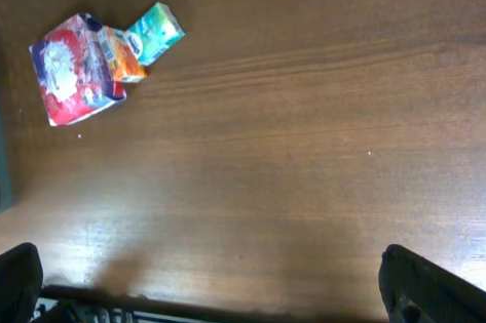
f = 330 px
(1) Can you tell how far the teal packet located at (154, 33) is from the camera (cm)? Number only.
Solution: 45.2
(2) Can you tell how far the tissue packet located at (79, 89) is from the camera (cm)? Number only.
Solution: 48.2
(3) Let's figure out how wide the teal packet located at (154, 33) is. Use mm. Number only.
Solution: 76
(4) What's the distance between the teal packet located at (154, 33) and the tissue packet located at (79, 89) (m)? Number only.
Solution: 0.137
